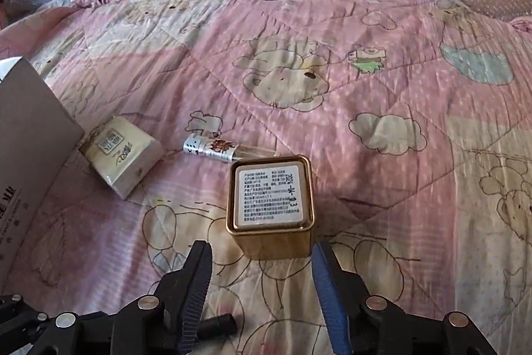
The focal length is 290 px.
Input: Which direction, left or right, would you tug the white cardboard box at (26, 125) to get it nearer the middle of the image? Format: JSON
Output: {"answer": "right"}
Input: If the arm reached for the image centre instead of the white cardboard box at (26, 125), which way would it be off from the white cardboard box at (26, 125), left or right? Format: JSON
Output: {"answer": "right"}
